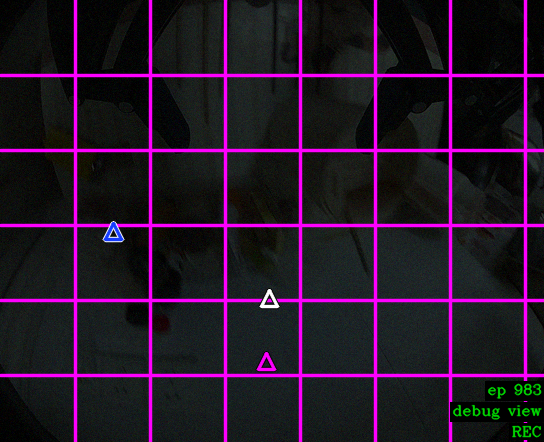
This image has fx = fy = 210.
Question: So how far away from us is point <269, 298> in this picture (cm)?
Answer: around 34.4 centimetres

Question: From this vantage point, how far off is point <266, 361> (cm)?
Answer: around 24.4 centimetres

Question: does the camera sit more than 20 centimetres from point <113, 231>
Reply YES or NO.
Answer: YES

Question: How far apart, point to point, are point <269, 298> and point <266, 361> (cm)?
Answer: around 11.8 centimetres

